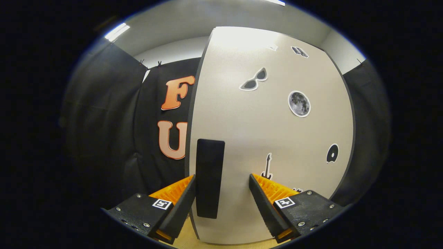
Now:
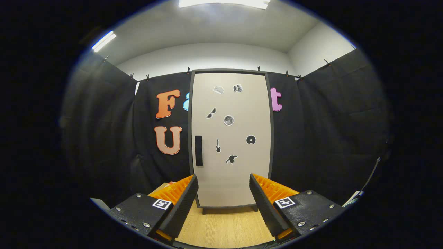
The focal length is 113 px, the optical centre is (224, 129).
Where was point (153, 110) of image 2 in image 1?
[160, 100]
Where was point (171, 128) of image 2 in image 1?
[177, 124]
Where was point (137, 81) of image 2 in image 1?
[147, 69]
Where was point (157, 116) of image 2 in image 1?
[163, 107]
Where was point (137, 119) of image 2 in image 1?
[141, 108]
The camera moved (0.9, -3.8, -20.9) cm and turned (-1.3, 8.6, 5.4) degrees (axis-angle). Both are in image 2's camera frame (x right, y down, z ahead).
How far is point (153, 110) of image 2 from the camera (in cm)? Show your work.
Same point in image 1: (160, 100)
Lens distortion: too large to triangulate
Estimated depth ≈ 90.6 cm
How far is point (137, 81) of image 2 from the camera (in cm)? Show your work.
Same point in image 1: (147, 69)
Lens distortion: too large to triangulate
Estimated depth ≈ 88.0 cm
